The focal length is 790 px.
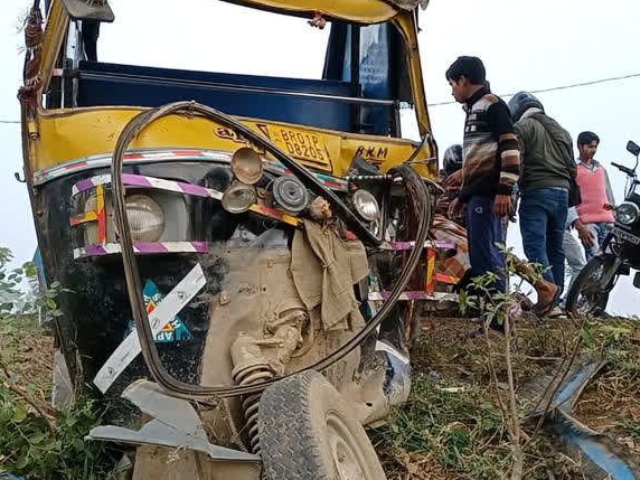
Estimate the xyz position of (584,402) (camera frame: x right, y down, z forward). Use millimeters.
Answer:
(1310, 804, 3923)

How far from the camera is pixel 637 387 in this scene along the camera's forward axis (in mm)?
3949

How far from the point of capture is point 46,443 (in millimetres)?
3006

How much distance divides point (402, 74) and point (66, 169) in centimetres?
222

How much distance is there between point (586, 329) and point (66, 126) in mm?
2650

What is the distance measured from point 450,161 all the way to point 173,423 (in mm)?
4961

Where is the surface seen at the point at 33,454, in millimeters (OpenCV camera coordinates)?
(-1069, 800, 2902)

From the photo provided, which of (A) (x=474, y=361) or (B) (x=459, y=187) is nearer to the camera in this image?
(A) (x=474, y=361)

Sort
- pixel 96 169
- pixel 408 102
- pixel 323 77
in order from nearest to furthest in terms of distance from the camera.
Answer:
pixel 96 169 < pixel 408 102 < pixel 323 77

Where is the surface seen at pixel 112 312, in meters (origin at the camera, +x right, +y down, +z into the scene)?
(-0.83, 0.29, 3.12)

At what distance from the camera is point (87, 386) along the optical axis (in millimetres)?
3242

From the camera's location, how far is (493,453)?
3397 millimetres

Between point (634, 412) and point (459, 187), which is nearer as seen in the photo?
point (634, 412)

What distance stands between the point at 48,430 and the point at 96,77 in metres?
2.09

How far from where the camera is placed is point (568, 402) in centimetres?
384

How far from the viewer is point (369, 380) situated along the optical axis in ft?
12.0

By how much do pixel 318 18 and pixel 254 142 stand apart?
0.97 metres

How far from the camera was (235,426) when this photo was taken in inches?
115

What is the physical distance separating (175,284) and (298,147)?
1052mm

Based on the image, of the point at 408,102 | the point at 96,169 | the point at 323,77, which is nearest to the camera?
the point at 96,169

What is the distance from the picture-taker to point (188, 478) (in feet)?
8.75

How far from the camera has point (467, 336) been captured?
547 cm

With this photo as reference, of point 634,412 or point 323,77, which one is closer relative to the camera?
point 634,412
